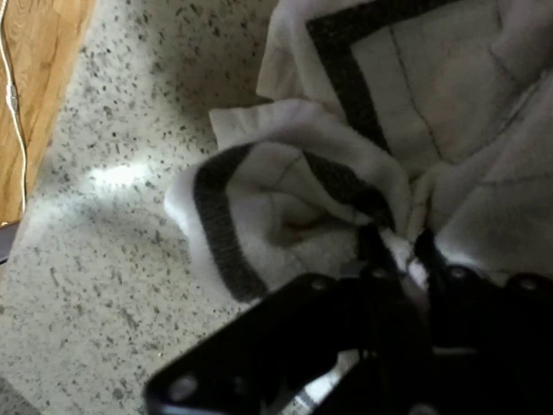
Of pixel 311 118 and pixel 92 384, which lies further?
pixel 92 384

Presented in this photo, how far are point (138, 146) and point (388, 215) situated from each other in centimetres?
13.6

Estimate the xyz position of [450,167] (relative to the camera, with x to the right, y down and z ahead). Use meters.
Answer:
(0.063, -0.015, 0.148)

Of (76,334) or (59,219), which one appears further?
(76,334)

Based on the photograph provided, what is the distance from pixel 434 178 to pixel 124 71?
154 mm

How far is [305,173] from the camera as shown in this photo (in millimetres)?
155

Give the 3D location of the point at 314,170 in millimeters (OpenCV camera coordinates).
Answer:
(14, -13, 155)

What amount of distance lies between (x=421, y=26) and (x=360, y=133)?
0.043 metres

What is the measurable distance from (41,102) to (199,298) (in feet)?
5.124

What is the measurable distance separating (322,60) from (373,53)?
0.062 ft

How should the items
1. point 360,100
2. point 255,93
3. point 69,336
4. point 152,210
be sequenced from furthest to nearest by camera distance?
point 69,336 → point 152,210 → point 255,93 → point 360,100

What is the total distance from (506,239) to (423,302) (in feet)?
0.115

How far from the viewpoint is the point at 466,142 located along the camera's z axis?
147mm

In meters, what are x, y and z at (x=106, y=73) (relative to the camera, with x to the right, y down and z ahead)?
(-0.083, -0.066, 0.217)

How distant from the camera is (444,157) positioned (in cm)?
15.2

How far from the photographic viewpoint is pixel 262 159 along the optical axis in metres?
0.156

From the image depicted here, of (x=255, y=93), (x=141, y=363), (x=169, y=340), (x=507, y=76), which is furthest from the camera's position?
(x=141, y=363)

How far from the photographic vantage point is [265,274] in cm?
15.1

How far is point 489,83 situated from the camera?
0.456ft

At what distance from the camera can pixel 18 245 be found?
300 mm

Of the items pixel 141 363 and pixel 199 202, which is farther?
pixel 141 363

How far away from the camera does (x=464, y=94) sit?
0.144m

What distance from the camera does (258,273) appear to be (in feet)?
0.496
